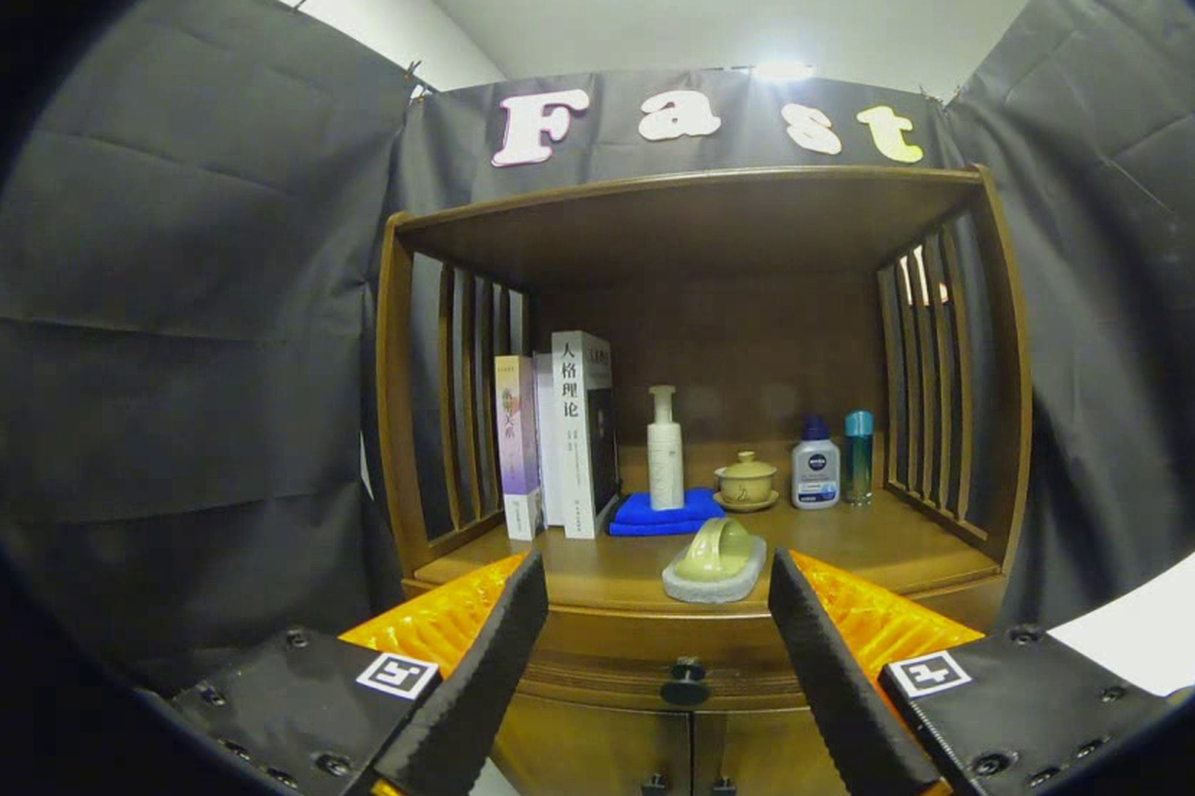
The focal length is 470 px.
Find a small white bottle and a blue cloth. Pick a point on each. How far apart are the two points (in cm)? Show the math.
Small white bottle: pixel (665, 433), depth ≈ 58.5 cm
Blue cloth: pixel (639, 522), depth ≈ 51.5 cm
Offset in the image plane ≈ 11.4 cm
Depth offset = 58.5 - 51.5 = 7.0 cm
Straight-line distance = √(offset in the image plane² + depth offset²) = √(11.4² + 7.0²) = 13.4 cm
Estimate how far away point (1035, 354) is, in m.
0.965
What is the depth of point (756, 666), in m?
0.302
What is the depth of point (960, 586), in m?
0.299
